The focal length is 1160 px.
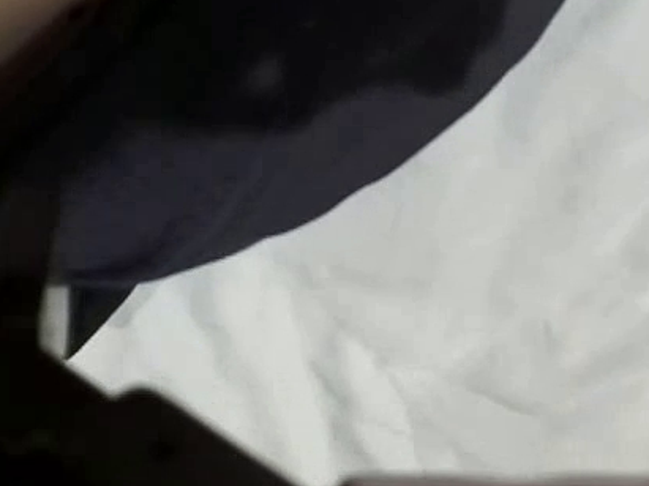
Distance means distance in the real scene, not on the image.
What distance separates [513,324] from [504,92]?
0.365 ft

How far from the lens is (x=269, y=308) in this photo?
18.07 inches

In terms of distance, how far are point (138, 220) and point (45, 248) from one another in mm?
69

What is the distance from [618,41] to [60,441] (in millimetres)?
373

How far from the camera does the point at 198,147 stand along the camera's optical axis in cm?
20.0

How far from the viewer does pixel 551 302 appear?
49.6cm

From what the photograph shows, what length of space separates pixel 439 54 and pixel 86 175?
6.6 centimetres

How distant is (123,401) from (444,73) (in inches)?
4.96

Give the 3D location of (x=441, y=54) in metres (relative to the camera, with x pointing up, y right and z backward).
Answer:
(0.034, 0.020, -0.208)

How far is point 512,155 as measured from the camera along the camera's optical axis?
449 mm

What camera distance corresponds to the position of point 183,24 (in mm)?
194

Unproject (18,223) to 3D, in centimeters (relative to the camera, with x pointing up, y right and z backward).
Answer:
(0.2, -3.8, -13.9)

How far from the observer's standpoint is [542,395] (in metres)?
0.526

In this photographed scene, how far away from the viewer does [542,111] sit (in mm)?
441

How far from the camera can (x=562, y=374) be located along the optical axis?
52.3 centimetres

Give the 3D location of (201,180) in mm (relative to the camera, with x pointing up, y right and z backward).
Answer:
(11, -22, -203)

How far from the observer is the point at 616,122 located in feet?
1.487

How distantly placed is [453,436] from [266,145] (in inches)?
13.63
